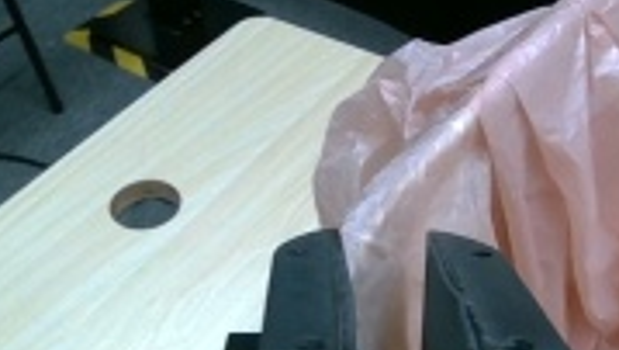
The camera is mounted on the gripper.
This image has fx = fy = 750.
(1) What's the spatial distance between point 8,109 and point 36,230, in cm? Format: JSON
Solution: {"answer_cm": 123.7}
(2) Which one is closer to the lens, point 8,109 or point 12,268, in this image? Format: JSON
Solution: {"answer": "point 12,268"}
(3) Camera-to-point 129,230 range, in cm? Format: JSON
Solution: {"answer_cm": 51.3}
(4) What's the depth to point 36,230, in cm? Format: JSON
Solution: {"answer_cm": 51.3}
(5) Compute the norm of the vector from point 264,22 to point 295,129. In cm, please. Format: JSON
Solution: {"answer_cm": 15.7}
